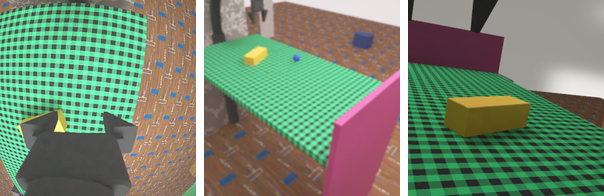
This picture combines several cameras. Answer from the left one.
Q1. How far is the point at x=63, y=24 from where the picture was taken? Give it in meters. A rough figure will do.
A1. 0.27 meters.

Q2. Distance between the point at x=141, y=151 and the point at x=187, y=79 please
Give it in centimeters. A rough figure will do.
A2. 114 centimeters.

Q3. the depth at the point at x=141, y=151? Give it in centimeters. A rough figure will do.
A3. 144 centimeters.

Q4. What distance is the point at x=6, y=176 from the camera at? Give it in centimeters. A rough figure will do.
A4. 152 centimeters.

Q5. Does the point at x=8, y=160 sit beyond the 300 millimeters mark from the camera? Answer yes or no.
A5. Yes.

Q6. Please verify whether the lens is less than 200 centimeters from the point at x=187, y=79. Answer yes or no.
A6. Yes.

